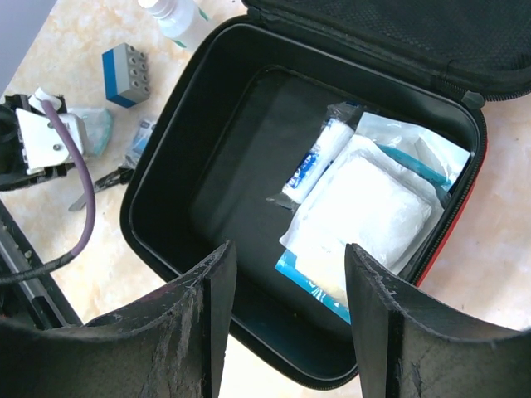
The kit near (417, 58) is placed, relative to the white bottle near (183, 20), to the right in this shot.
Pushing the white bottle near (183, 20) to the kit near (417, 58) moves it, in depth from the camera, closer
